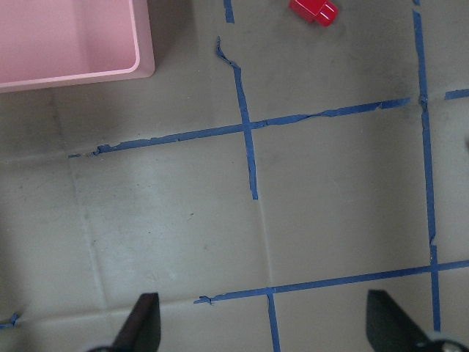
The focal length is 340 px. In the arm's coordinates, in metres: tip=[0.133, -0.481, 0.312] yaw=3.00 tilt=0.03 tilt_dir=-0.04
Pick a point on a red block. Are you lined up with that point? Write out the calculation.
Red block: pixel (323, 11)
Spot straight below the gripper: (252, 195)
Error right in the picture: about 0.087 m
Error up in the picture: about 0.233 m
Picture right, in the arm's axes = (cos(yaw), sin(yaw)) = (cos(3.00), sin(3.00)) = (-0.990, 0.141)
Picture up, in the arm's axes = (-sin(yaw), cos(yaw)) = (-0.141, -0.990)
Move = error right * picture right + error up * picture up = 0.087 * (-0.990, 0.141) + 0.233 * (-0.141, -0.990) = (-0.119, -0.218) m
Goal = tip + move = (0.133, -0.481) + (-0.119, -0.218) = (0.014, -0.699) m
Distance to move = sqrt((-0.119)^2 + (-0.218)^2) = 0.248 m
Lined up (within 0.02 m)? 0.248 >= 0.02, so no
